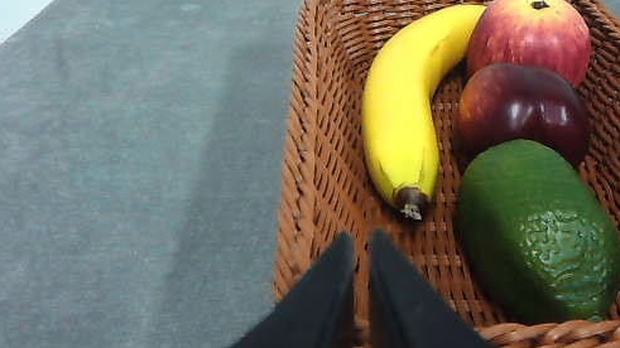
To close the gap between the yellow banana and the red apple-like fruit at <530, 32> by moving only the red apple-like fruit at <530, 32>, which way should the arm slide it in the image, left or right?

left

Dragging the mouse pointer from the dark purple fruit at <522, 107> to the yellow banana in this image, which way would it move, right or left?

left

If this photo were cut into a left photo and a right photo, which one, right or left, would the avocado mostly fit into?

right

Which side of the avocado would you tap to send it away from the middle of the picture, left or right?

left

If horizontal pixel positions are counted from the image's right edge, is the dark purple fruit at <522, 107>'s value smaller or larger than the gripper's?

smaller

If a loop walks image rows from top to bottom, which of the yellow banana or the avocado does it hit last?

the avocado

